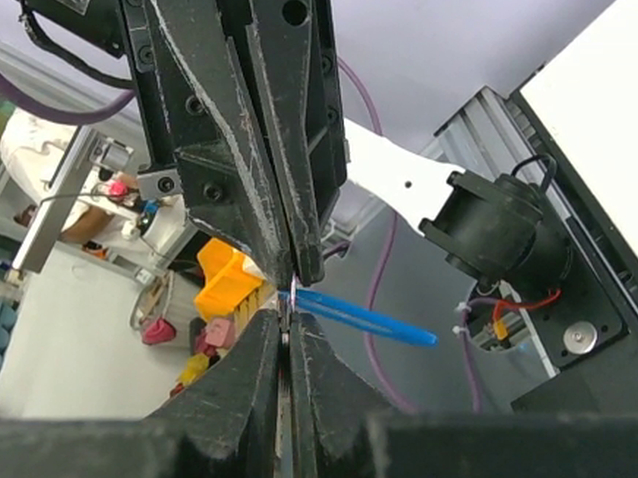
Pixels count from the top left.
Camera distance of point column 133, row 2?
7.2 in
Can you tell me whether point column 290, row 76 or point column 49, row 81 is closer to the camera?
point column 290, row 76
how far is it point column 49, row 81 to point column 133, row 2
20.8 in
